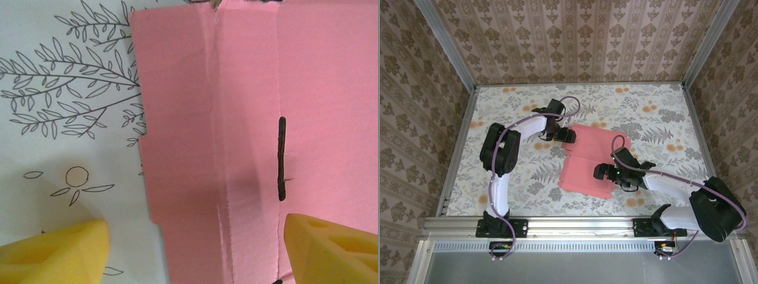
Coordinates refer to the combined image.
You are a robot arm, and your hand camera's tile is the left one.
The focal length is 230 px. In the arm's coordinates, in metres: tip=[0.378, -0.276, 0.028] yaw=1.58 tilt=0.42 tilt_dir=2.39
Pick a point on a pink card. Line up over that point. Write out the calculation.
Pink card: pixel (236, 118)
Where the gripper would land: (194, 224)
Offset right in the picture ≈ 0.017 m
Offset up in the picture ≈ 0.043 m
Picture right, in the arm's axes = (cos(yaw), sin(yaw)) = (cos(1.58), sin(1.58)) = (-0.009, 1.000)
Picture up, in the arm's axes = (-sin(yaw), cos(yaw)) = (-1.000, -0.009)
Move = offset right × picture right + offset up × picture up = 0.017 × (-0.009, 1.000) + 0.043 × (-1.000, -0.009) = (-0.043, 0.017) m
Target = tip + move = (0.378, -0.276) + (-0.043, 0.017) = (0.335, -0.259) m
Distance to move = √((-0.043)² + 0.017²) = 0.046 m
Lined up before moving (within 0.02 m)? 0.046 ≥ 0.02, so no
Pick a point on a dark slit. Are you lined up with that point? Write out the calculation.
Dark slit: pixel (282, 158)
Where the gripper would land: (194, 224)
Offset right in the picture ≈ 0.044 m
Offset up in the picture ≈ 0.024 m
Picture right, in the arm's axes = (cos(yaw), sin(yaw)) = (cos(1.58), sin(1.58)) = (-0.009, 1.000)
Picture up, in the arm's axes = (-sin(yaw), cos(yaw)) = (-1.000, -0.009)
Move = offset right × picture right + offset up × picture up = 0.044 × (-0.009, 1.000) + 0.024 × (-1.000, -0.009) = (-0.024, 0.044) m
Target = tip + move = (0.378, -0.276) + (-0.024, 0.044) = (0.354, -0.232) m
Distance to move = √((-0.024)² + 0.044²) = 0.050 m
Lined up (within 0.02 m)? 0.050 ≥ 0.02, so no
